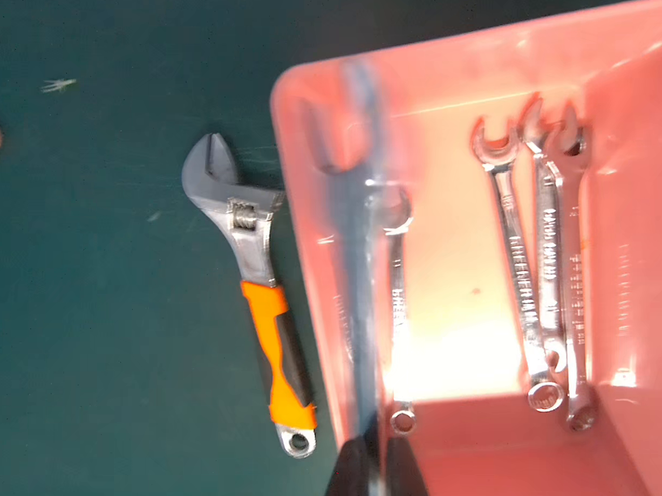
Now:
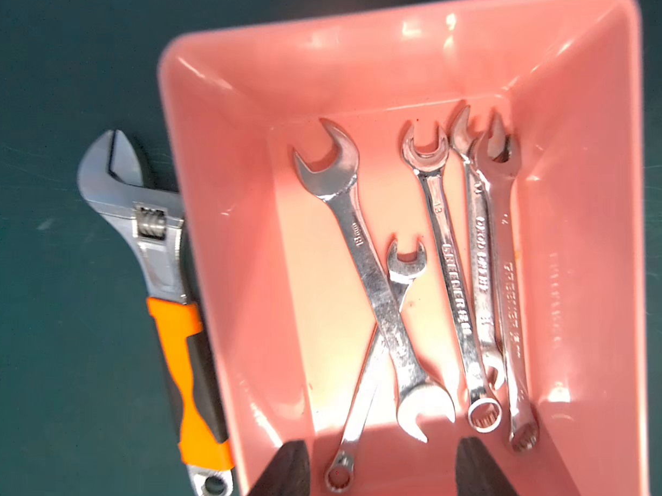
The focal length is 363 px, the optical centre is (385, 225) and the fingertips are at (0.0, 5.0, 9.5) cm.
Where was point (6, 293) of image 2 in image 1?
[126, 274]
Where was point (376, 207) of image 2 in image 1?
[444, 199]
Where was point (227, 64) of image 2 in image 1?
[326, 86]
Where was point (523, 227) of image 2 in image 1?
[593, 218]
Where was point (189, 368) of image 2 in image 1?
[277, 342]
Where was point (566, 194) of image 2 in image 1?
[642, 187]
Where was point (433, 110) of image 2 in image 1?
[505, 104]
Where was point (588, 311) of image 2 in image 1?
[660, 307]
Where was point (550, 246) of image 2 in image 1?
[621, 238]
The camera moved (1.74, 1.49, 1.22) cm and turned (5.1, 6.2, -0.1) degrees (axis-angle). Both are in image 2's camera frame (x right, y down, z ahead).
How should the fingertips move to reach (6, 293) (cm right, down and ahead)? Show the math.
In image 1: (126, 274)
Lens distortion: small
Corrected for the turn = (126, 274) rotated by (-5.1, -6.2, 0.1) degrees = (56, 313)
Disparity in x = 56 - 6 = 50 px
Pixels from centre = 56 - 385 = -329 px
Depth = (focal length * move right - pixels from centre * move ahead) / disparity = (363 * 1.74 - (-329) * 1.22) / 50 = (631.62 - (-401.38)) / 50 = 1033 / 50 = 20.7 cm
Right of the camera ≈ -21.7 cm
Down from the camera ≈ 3.6 cm
Offset = (right, down, depth) - fingertips = (-21.7, 3.6, 20.7) - (0.0, 5.0, 9.5) = (-21.7, -1.4, 11.2) cm
Between the fingers? no
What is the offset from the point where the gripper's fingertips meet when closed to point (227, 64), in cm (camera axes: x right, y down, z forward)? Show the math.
In image 1: (326, 86)
Lens distortion: small
Corrected for the turn = (326, 86) rotated by (-5.1, -6.2, 0.1) degrees = (287, 119)
Disparity in x = 287 - 227 = 60 px
Pixels from centre = 287 - 385 = -98 px
Depth = (focal length * move right - pixels from centre * move ahead) / disparity = (363 * 1.74 - (-98) * 1.22) / 60 = (631.62 - (-119.56)) / 60 = 751.18 / 60 = 12.5 cm
Right of the camera ≈ -5.5 cm
Down from the camera ≈ -5.2 cm
Offset = (right, down, depth) - fingertips = (-5.5, -5.2, 12.5) - (0.0, 5.0, 9.5) = (-5.5, -10.2, 3.0) cm
Between the fingers? no
